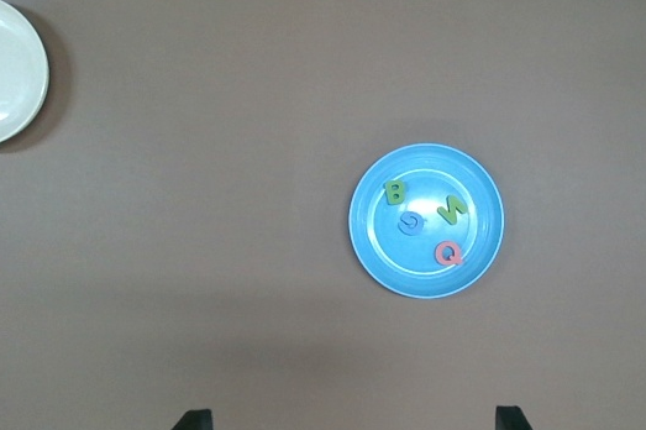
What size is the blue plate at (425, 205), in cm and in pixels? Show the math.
True span ~ 19.8 cm
Edges: (371, 275), (480, 166)
Span in the image = sqrt((480 - 371)**2 + (275 - 166)**2) = 154 px
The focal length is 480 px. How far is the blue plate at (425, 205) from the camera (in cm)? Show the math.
Depth = focal length * true span / span in the image = 480 * 19.8 / 154 = 61.7 cm
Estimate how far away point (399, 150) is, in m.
0.61
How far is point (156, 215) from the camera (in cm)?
63.4
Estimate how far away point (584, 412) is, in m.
0.63
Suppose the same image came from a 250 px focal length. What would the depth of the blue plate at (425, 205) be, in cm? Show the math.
Depth = focal length * true span / span in the image = 250 * 19.8 / 154 = 32.1 cm
